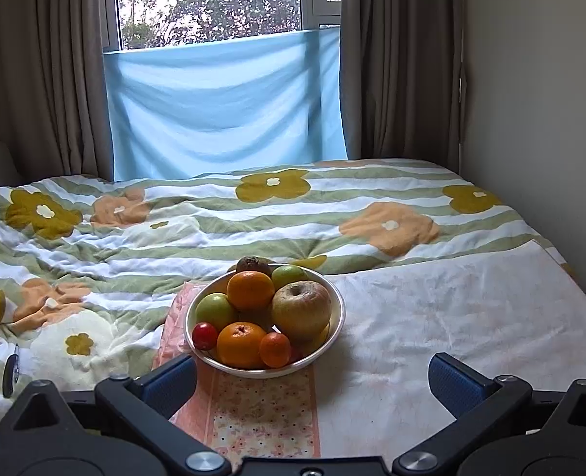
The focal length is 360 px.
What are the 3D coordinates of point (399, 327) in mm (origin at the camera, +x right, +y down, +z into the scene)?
(140, 117, 449)

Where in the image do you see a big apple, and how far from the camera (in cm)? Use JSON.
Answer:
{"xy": [301, 309], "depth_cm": 40.3}

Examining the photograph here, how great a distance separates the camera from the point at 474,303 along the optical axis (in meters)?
0.475

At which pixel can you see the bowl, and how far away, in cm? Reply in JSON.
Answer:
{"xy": [265, 322], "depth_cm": 42.9}

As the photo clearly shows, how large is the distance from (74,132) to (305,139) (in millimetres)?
1128

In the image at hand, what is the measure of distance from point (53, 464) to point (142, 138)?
1824 millimetres

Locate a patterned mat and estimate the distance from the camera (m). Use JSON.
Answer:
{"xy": [266, 416], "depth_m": 0.349}

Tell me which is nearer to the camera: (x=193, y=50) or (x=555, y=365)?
(x=555, y=365)

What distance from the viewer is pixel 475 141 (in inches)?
57.72

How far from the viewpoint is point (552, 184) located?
1.018 metres

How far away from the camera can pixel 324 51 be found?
1574mm

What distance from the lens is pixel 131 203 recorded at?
4.237 feet

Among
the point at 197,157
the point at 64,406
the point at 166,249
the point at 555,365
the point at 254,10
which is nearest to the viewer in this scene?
the point at 64,406

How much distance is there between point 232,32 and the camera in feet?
4.893

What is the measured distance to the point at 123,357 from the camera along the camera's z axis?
26.15 inches

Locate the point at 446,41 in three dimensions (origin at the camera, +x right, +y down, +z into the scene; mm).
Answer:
(682, -927, 1380)

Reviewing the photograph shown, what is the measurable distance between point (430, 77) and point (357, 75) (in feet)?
1.141

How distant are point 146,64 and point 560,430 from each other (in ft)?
5.995

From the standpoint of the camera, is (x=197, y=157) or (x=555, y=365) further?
(x=197, y=157)

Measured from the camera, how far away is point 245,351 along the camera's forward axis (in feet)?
1.225
